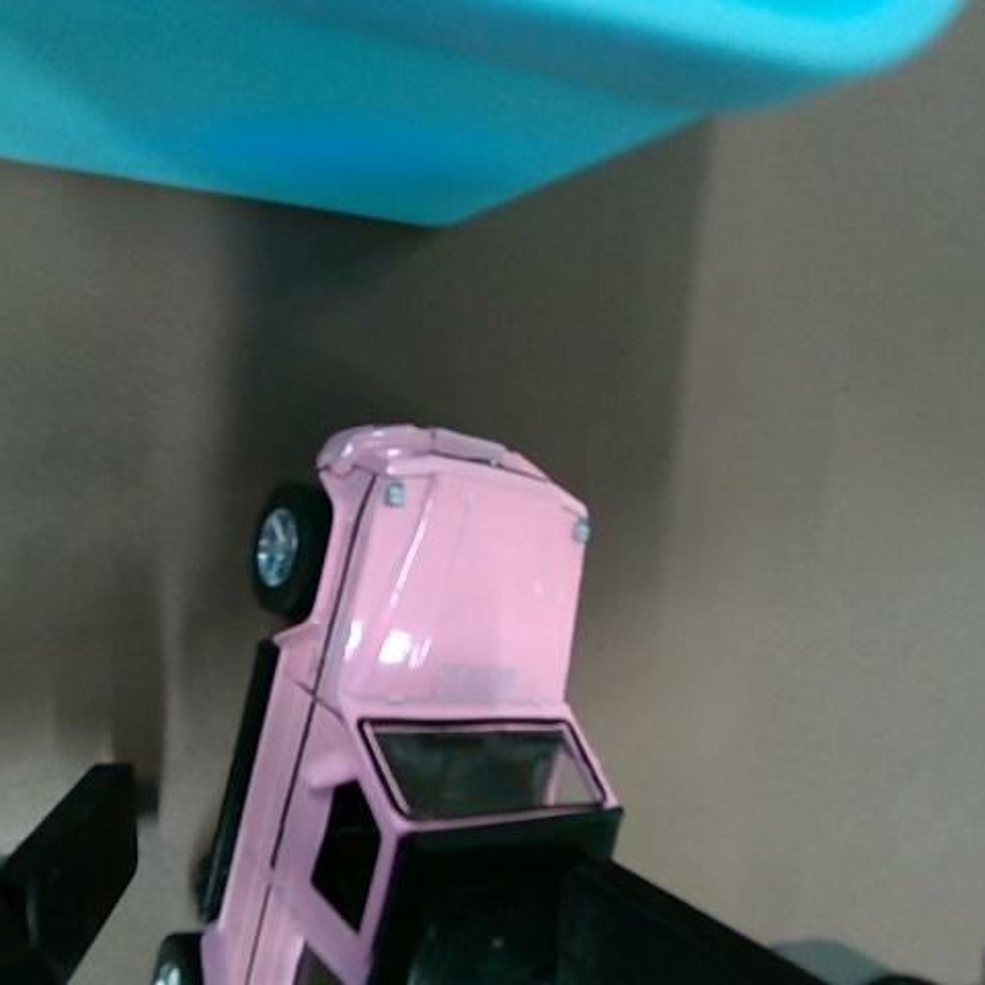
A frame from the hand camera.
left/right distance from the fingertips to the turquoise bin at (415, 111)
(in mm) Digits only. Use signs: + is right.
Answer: 9
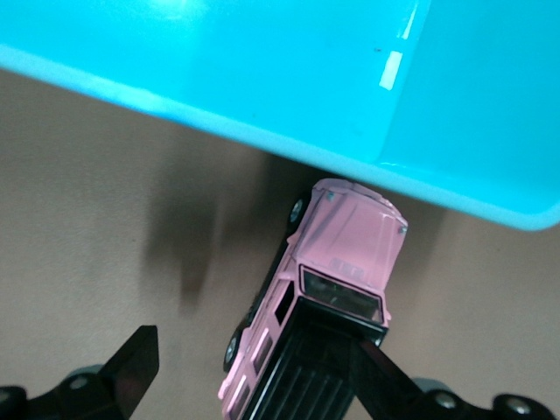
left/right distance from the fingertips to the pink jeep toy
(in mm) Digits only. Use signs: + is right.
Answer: 35
